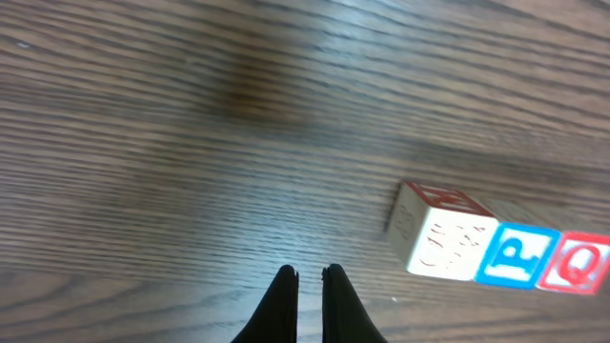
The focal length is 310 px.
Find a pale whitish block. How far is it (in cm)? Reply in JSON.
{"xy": [439, 236], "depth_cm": 12.2}
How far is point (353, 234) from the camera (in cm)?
15.4
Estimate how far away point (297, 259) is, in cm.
15.7
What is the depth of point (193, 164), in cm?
13.7
